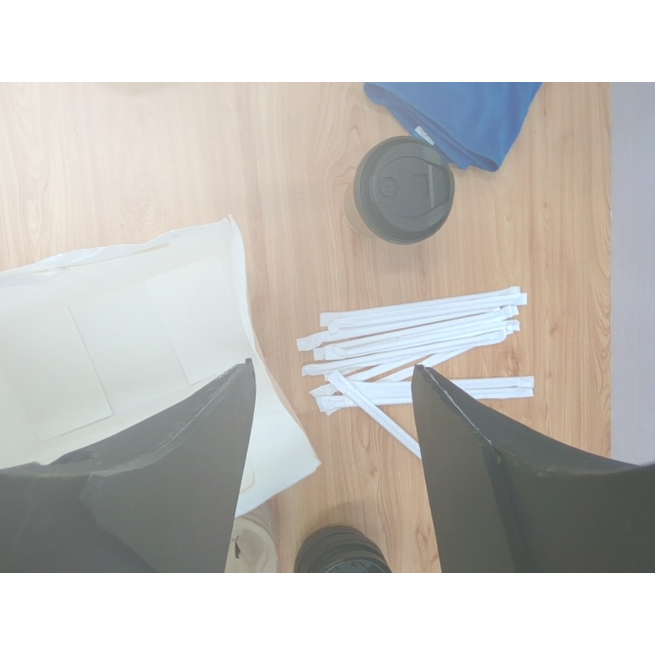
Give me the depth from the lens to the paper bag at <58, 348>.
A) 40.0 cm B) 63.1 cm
A
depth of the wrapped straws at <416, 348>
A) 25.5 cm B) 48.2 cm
B
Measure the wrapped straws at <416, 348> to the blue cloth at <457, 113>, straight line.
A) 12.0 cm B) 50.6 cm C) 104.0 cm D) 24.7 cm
D
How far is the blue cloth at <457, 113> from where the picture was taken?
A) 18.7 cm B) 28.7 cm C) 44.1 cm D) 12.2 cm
C
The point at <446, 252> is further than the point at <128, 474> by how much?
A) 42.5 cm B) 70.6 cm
A
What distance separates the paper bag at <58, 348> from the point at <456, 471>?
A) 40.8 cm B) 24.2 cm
A
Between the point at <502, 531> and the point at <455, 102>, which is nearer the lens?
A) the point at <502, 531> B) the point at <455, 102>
A
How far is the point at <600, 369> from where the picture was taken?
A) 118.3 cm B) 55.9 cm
B
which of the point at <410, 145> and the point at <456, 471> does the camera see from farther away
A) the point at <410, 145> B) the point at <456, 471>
A
